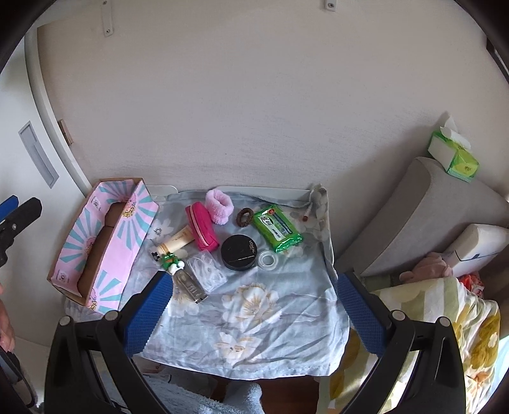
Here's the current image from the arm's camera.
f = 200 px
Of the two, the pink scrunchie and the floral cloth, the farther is the pink scrunchie.
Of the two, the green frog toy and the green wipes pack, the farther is the green wipes pack.
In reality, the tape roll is four centimetres wide.
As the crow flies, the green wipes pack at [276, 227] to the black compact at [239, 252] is ten centimetres.
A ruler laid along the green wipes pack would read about ten centimetres.
